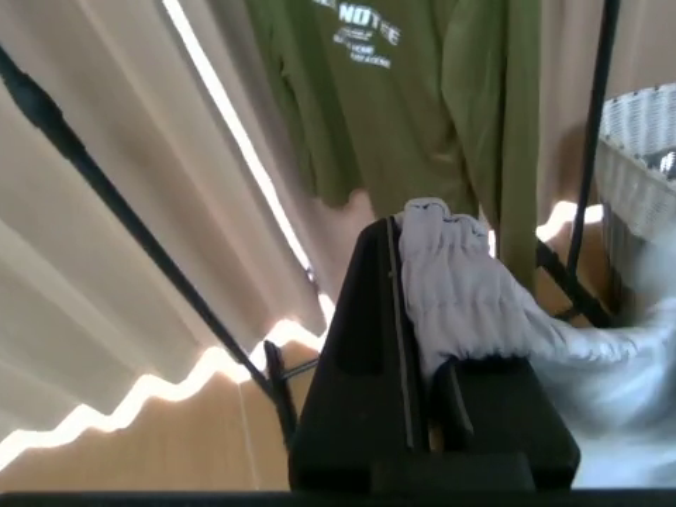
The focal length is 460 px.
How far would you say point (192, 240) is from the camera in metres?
0.956

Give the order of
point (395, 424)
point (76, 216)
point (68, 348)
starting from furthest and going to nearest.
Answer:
point (68, 348), point (76, 216), point (395, 424)

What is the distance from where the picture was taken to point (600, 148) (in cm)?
79.7

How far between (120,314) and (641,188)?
1030 mm

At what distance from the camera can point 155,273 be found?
1041 millimetres

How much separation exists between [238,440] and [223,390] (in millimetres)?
144

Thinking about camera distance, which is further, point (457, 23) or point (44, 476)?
point (44, 476)

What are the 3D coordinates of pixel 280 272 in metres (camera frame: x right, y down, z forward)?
(-0.126, 0.041, 1.048)

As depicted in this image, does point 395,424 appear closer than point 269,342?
Yes

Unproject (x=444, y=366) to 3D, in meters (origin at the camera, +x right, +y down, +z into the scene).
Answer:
(0.020, 0.021, 0.086)

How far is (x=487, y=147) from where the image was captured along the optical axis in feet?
1.677

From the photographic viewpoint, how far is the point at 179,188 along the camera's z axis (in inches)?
34.88

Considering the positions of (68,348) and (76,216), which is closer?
(76,216)

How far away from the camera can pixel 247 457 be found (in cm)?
108.9

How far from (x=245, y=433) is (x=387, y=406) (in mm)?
1144

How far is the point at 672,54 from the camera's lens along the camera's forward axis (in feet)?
3.174

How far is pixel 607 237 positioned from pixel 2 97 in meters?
1.089

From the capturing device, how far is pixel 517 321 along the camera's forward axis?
9.2 cm

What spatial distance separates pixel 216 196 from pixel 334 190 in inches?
9.21

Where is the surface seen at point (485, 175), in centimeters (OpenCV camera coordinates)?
(17.5, -9.3, 54.2)

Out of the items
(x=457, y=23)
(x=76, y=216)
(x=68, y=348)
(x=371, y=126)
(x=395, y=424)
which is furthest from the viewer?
(x=68, y=348)

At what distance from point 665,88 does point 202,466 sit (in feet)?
4.137

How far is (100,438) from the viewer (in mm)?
1229
